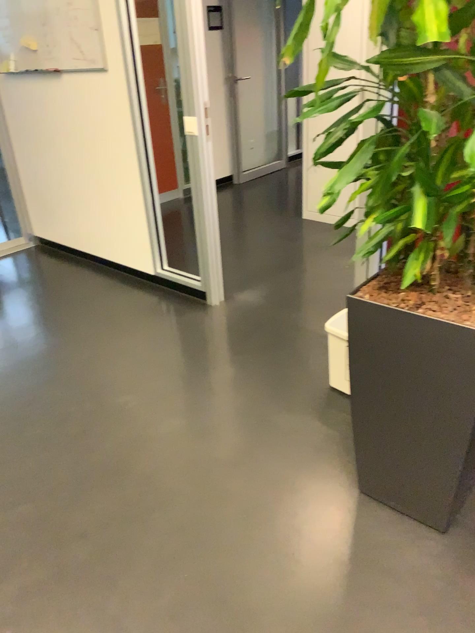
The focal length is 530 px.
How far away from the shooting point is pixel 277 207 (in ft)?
16.2

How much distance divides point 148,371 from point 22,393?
586mm

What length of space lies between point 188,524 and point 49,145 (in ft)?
9.62

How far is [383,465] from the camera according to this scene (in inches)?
65.4

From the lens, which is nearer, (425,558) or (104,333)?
(425,558)

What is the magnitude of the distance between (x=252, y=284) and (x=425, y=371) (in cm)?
205

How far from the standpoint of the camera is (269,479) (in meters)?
1.87

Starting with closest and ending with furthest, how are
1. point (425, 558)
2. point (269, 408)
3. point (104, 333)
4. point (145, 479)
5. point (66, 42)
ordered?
point (425, 558), point (145, 479), point (269, 408), point (104, 333), point (66, 42)

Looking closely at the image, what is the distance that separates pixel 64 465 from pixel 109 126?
2.08 metres

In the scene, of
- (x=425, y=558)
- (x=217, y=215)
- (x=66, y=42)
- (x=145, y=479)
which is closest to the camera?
(x=425, y=558)

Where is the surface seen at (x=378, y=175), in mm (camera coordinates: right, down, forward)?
(339, -320, 1260)

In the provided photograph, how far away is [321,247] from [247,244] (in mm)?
568

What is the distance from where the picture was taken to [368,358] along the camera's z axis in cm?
152

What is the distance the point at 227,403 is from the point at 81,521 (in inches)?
30.9

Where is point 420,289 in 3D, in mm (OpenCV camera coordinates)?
(504, -56, 1443)

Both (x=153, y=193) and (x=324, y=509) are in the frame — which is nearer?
(x=324, y=509)

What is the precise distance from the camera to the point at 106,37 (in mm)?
2895

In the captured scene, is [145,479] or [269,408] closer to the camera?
[145,479]

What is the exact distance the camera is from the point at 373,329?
1461 mm

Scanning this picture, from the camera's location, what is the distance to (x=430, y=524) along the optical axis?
64.0 inches

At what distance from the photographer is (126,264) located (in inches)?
139

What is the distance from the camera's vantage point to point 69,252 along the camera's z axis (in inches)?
162

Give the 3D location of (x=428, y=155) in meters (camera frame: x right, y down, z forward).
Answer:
(0.47, -0.38, 1.30)
